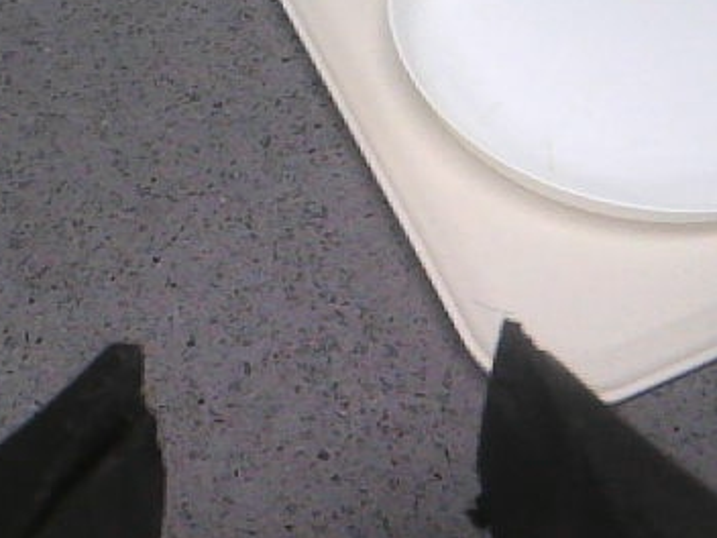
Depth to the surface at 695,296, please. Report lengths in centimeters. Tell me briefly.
Looking through the camera, the surface at 695,296 is about 30.9 centimeters away.

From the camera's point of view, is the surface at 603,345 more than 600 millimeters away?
no

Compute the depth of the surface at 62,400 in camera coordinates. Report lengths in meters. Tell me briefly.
The surface at 62,400 has a depth from the camera of 0.101 meters.

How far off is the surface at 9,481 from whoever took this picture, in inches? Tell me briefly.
In this image, the depth of the surface at 9,481 is roughly 3.4 inches.

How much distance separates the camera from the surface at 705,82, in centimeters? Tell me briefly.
The estimated depth of the surface at 705,82 from the camera is 34.6 centimeters.

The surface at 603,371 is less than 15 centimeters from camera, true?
no

